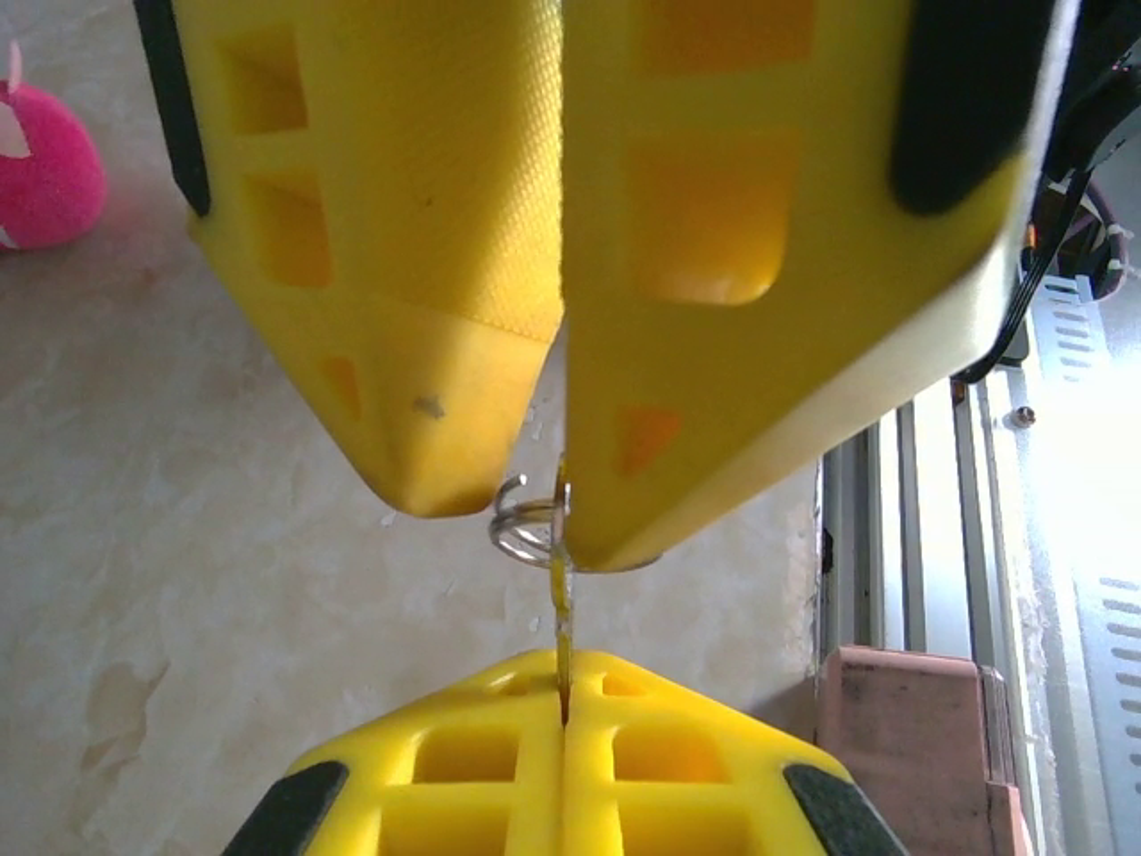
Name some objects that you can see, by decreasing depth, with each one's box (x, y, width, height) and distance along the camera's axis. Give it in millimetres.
1. pink plush toy: [0, 43, 107, 208], 335 mm
2. pink box: [817, 647, 215, 209], 238 mm

